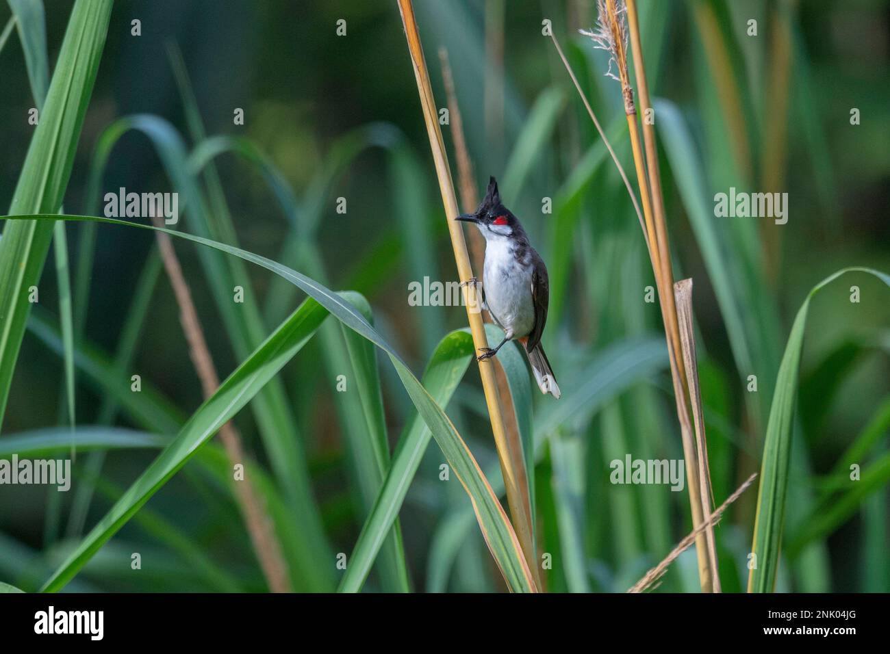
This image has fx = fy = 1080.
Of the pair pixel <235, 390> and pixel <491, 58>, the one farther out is pixel <491, 58>.
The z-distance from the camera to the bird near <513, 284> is 104.0 centimetres.
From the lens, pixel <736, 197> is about 112.6 centimetres away.
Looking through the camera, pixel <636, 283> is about 114.0 centimetres away.
